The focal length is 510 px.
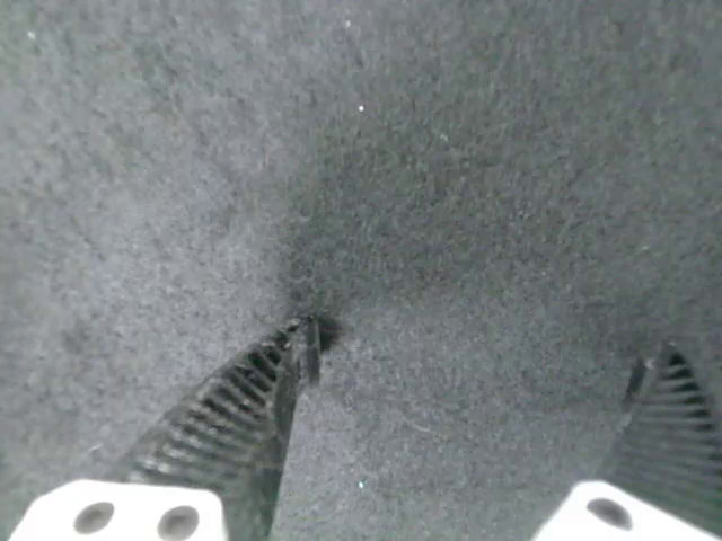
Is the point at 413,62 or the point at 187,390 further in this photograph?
the point at 187,390

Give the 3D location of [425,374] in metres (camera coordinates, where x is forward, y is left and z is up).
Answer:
(0.120, -0.017, -0.026)

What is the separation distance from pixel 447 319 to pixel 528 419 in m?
0.033

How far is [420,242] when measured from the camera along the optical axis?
0.109m

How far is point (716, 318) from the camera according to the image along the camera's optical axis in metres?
0.112

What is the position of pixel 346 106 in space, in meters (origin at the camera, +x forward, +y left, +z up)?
(0.101, 0.002, 0.031)

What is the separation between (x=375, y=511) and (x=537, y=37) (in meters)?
0.116

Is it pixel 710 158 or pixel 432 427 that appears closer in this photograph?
pixel 710 158

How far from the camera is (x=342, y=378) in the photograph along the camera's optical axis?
0.397ft

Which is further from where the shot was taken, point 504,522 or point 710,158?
point 504,522

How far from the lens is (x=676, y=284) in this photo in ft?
0.363

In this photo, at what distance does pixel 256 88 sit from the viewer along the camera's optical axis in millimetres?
101

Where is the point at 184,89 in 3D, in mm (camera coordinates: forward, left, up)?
(102, 34, 35)

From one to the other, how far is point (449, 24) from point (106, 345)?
0.336 feet

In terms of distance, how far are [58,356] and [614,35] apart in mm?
138

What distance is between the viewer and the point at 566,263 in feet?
0.361

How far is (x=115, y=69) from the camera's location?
102mm

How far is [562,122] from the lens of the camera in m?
0.100

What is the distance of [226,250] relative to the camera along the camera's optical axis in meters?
0.112

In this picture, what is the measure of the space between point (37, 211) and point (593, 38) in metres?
0.118

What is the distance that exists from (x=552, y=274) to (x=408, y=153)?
0.041m
